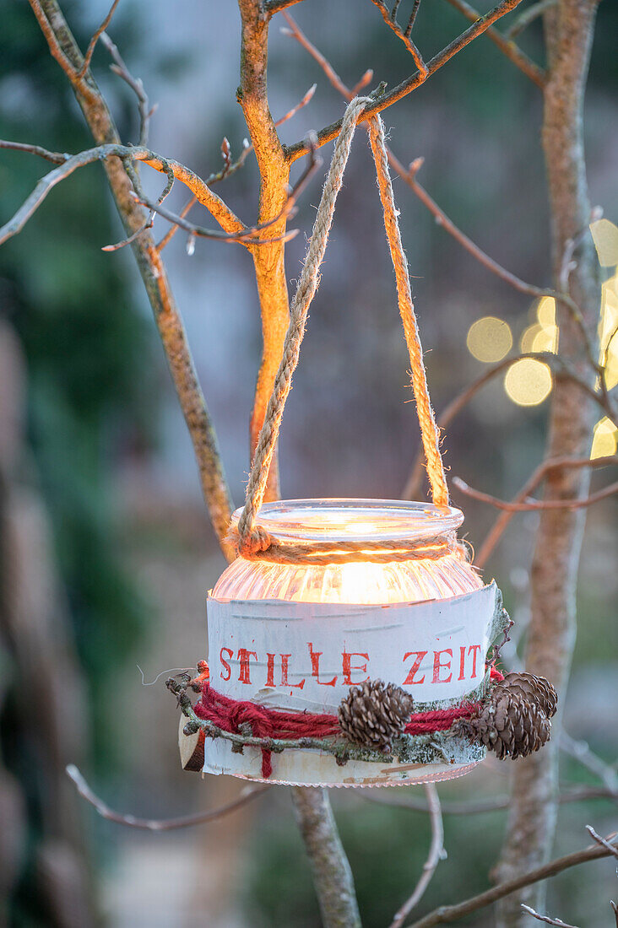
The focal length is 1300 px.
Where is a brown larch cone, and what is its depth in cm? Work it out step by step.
Location: (507, 725)
Opposite edges: (455, 723), (550, 731)
Size in the image = √((550 − 455)² + (731 − 723)²) = 95 px
True size ≈ 3.6 cm
Depth = focal length × true size ÷ size in the image = 1300 × 3.6 ÷ 95 = 49.3 cm
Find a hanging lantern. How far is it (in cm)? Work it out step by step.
Location: (353, 609)
Opposite edges: (349, 108), (358, 785)
Size in the image = √((358 − 349)² + (785 − 108)²) = 677 px
True size ≈ 25.4 cm
Depth = focal length × true size ÷ size in the image = 1300 × 25.4 ÷ 677 = 48.8 cm
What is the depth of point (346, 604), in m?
0.48
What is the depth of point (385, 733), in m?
0.46
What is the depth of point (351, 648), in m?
0.48
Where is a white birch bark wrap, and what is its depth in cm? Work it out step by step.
Location: (343, 660)
Opposite edges: (212, 683), (482, 666)
Size in the image = √((482 − 212)² + (683 − 666)²) = 271 px
True size ≈ 10.0 cm
Depth = focal length × true size ÷ size in the image = 1300 × 10.0 ÷ 271 = 48.0 cm
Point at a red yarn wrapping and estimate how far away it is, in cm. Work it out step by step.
Location: (303, 721)
Opposite edges: (194, 710), (468, 715)
Size in the image = √((468 − 194)² + (715 − 710)²) = 274 px
True size ≈ 10.1 cm
Depth = focal length × true size ÷ size in the image = 1300 × 10.1 ÷ 274 = 47.9 cm
